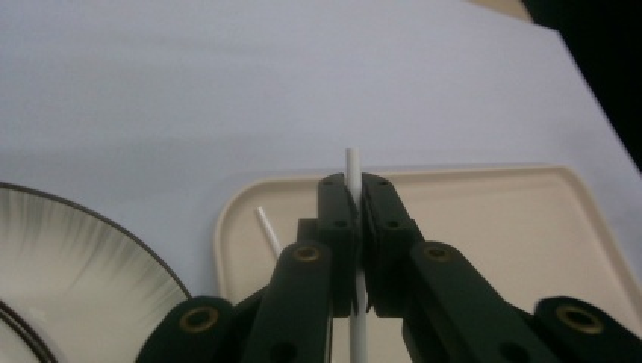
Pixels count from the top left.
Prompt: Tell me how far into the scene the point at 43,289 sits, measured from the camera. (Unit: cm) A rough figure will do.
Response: 12 centimeters

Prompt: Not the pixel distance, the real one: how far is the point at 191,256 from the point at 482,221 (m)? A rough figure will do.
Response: 0.22 meters

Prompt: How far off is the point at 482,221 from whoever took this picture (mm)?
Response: 262 millimeters

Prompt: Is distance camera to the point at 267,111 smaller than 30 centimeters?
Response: yes

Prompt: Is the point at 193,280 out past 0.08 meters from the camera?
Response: yes

